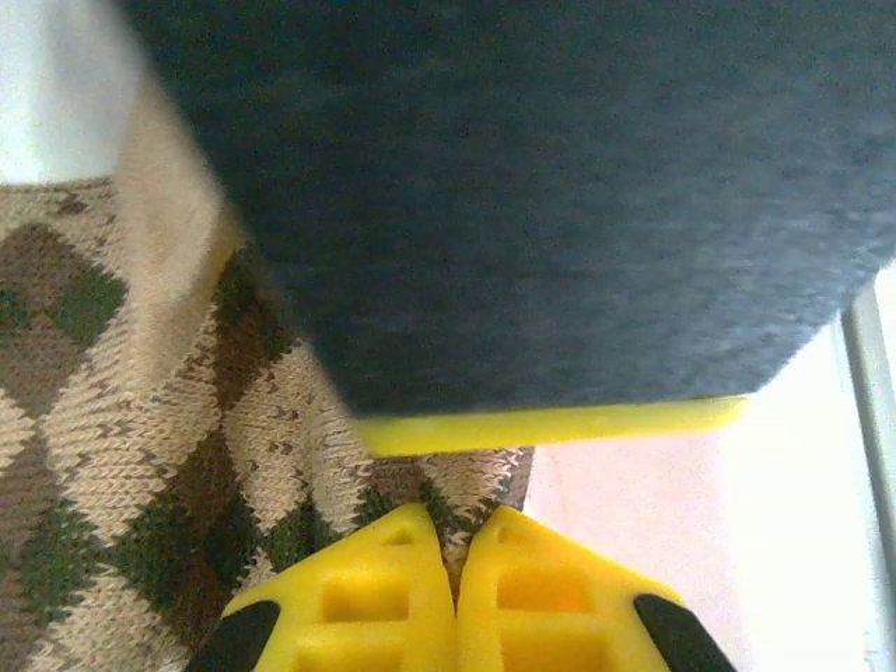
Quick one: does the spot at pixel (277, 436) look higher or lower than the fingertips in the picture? higher
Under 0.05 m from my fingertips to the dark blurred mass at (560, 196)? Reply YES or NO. NO
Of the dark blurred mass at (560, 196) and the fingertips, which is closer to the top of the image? the dark blurred mass at (560, 196)
